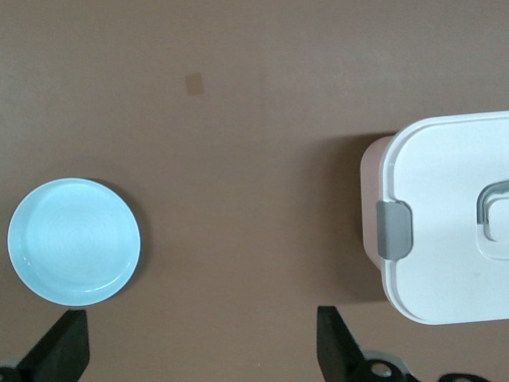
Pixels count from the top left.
Input: Find the box. Give the pixel, then the depth in inches.
Output: (467, 215), 17 inches
